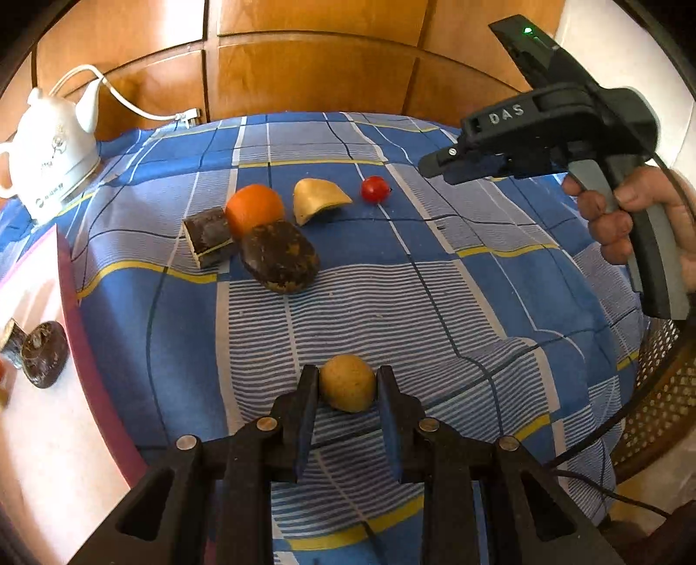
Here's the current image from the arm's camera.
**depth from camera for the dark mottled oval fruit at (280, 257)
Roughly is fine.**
Approx. 0.14 m

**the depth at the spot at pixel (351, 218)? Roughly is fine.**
Approx. 0.21 m

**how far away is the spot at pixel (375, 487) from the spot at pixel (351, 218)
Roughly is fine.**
Approx. 0.19 m

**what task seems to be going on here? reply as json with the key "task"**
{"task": "picking up a small round yellowish-brown item with a gripper"}

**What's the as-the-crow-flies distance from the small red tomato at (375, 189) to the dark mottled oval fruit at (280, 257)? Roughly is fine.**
Approx. 0.13 m

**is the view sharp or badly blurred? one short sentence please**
the view is fairly sharp, with some smoothing and dark corners.

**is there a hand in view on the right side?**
yes, holding a dark device

